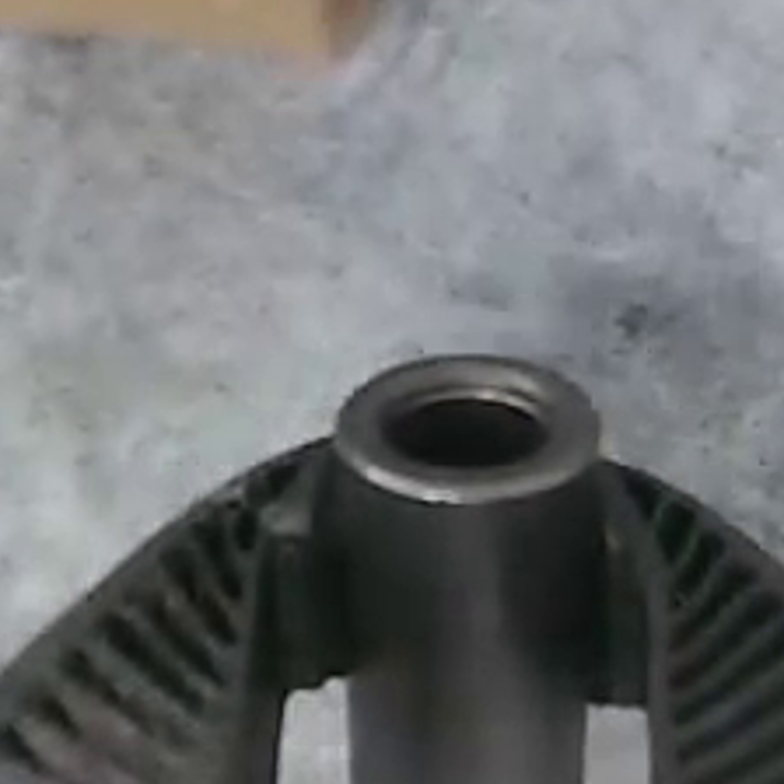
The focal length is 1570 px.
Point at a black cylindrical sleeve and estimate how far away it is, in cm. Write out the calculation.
Position in the image: (470, 642)
Endpoints: (308, 622), (606, 611)
Size in pixels = √((606 − 308)² + (622 − 611)²) = 298 px
Physical size ≈ 2.2 cm
Depth = focal length × physical size / size in pixels = 1570 × 2.2 / 298 = 11.6 cm
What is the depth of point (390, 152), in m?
0.16
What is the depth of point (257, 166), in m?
0.16
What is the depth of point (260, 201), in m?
0.15
